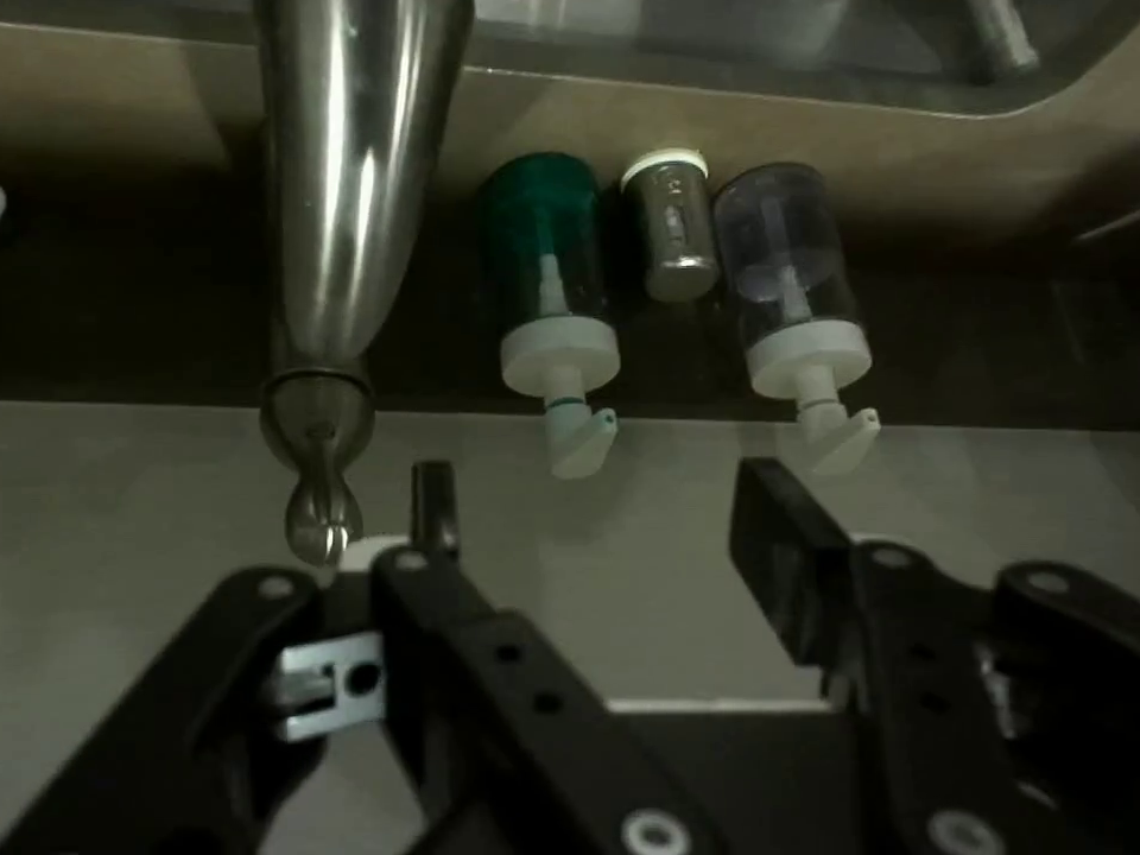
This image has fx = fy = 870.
(1) What's the minimum gripper opening that fits around the metal cylinder at (676, 232), in meters?
Solution: 0.035
(2) Give an estimate of the overall length of the metal cylinder at (676, 232). Answer in meters.
Solution: 0.082
(3) Taking depth into account, what's the distance between the green-filled pump bottle at (539, 207) and the metal cylinder at (676, 232), in meters?
Solution: 0.072
(4) What's the camera's distance to the metal cylinder at (676, 232), in meters?
Solution: 0.448
